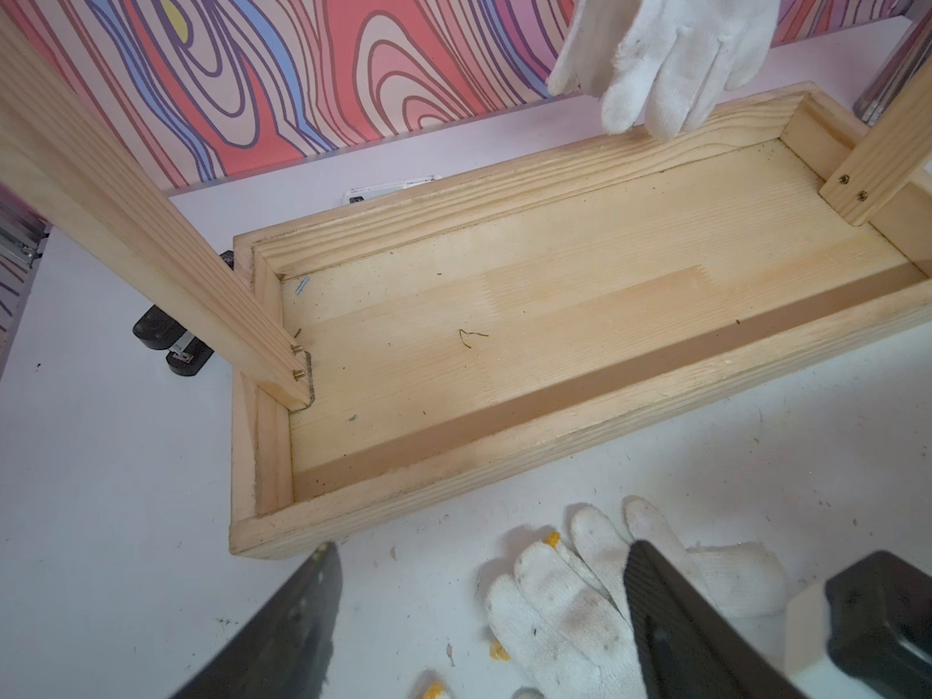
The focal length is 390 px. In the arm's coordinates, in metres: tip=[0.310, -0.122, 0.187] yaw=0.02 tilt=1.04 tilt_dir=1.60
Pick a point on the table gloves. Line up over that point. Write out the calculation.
Table gloves: at (564, 605)
Where the gripper would land: (491, 594)
Offset right in the image ≈ 0.043 m
Offset up in the image ≈ -0.006 m
Image right, in the arm's axes = (cos(yaw), sin(yaw)) = (cos(0.02), sin(0.02)) = (1.000, 0.020)
Image up, in the arm's axes = (-sin(yaw), cos(yaw)) = (-0.020, 1.000)
Move = offset right × image right + offset up × image up = 0.043 × (1.000, 0.020) + (-0.006) × (-0.020, 1.000) = (0.043, -0.005) m
Target = tip + move = (0.310, -0.122) + (0.043, -0.005) = (0.353, -0.127) m
Distance to move = √(0.043² + (-0.005)²) = 0.043 m
Lined up already (within 0.02 m)? 0.043 ≥ 0.02, so no
